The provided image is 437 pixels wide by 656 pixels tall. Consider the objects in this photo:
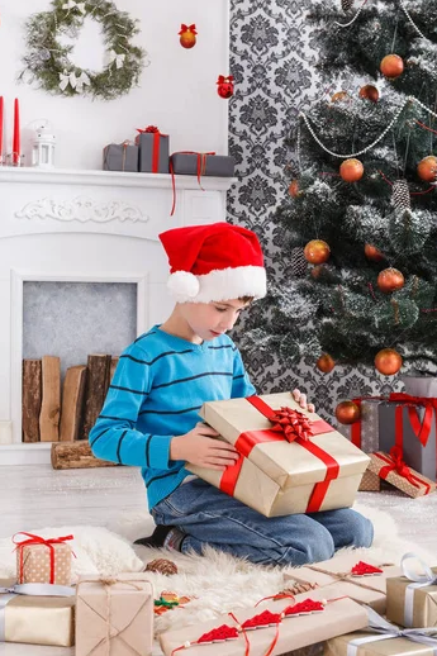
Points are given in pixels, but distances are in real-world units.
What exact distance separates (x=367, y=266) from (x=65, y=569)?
2350mm

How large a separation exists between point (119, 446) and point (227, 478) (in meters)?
0.27

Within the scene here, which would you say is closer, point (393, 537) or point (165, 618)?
point (165, 618)

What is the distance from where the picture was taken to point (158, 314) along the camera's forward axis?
14.0ft

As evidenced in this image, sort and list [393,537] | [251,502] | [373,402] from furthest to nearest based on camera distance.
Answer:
[373,402]
[393,537]
[251,502]

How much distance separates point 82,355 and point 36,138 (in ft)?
3.32

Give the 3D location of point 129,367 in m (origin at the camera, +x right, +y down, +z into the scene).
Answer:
(-0.22, 0.10, 2.26)

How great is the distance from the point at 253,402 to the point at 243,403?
0.03 metres

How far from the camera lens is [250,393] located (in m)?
2.57

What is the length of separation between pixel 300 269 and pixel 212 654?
8.87 feet

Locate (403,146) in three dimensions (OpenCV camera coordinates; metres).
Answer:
(0.74, -0.73, 3.69)

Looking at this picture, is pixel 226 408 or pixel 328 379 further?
pixel 328 379

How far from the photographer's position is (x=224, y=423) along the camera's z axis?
2098 mm

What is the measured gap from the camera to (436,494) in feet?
11.1

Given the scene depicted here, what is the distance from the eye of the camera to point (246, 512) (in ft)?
7.17

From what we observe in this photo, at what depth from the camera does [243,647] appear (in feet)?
5.09

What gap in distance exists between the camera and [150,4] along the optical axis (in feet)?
14.1

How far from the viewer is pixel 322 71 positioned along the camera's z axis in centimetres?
404

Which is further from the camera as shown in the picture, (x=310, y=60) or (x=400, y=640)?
(x=310, y=60)

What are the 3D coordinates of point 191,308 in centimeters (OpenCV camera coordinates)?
(-7, -5, 229)

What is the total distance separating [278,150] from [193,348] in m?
2.58

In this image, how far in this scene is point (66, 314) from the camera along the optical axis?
427 centimetres

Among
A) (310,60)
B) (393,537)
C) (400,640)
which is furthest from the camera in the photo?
(310,60)
